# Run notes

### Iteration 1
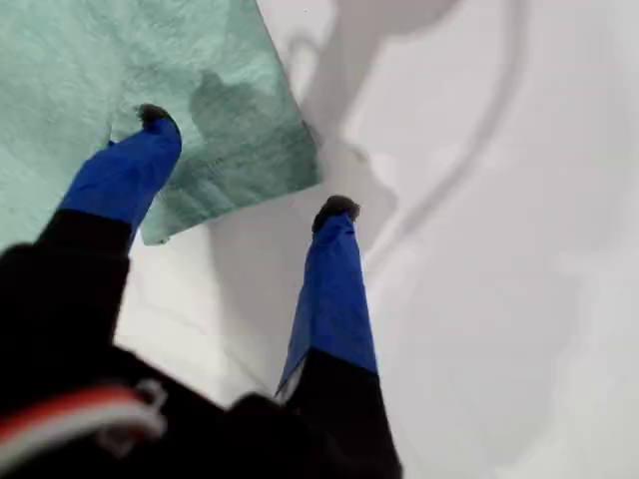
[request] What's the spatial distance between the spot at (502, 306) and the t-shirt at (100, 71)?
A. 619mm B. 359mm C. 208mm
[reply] C.
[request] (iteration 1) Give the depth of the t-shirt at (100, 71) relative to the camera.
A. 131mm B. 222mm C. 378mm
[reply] B.
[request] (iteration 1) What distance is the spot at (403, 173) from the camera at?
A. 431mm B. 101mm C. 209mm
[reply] C.

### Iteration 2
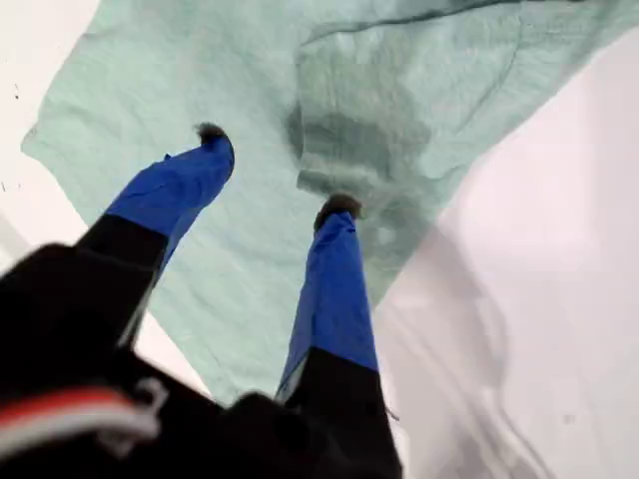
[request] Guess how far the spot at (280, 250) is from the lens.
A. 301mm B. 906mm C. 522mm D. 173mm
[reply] A.
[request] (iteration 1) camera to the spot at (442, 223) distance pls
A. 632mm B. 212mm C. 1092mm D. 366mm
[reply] B.
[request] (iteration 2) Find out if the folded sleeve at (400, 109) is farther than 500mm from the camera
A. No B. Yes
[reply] A.

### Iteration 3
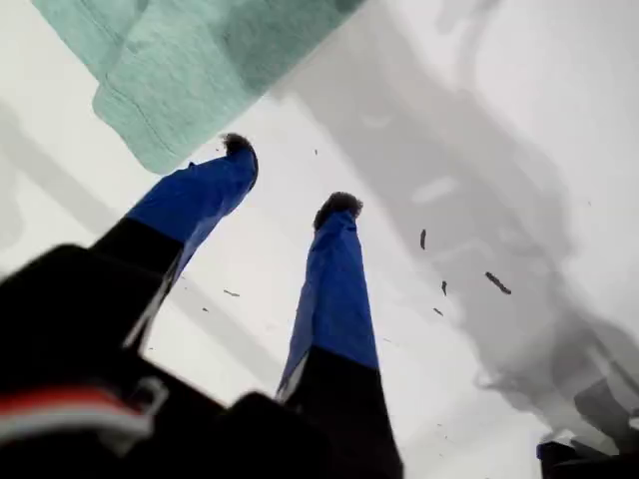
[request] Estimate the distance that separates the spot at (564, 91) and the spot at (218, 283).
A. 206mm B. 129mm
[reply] A.

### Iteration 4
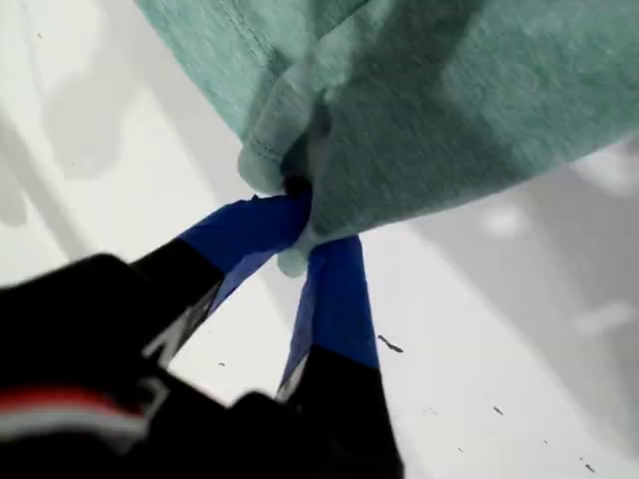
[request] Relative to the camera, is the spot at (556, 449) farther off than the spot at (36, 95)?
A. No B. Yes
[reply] A.
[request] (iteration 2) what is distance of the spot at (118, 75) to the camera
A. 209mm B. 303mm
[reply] B.
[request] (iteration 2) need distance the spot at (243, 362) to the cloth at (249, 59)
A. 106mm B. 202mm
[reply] B.
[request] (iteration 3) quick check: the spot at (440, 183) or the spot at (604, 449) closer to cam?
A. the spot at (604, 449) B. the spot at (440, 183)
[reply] B.
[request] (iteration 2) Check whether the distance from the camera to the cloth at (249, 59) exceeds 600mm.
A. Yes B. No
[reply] B.
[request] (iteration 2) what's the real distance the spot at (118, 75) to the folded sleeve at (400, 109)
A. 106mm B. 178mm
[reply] B.
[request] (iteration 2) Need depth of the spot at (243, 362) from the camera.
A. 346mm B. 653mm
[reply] A.
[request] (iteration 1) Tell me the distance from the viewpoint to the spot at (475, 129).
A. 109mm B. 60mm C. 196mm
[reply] C.
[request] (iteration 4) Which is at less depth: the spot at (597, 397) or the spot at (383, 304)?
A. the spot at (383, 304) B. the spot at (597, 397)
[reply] B.
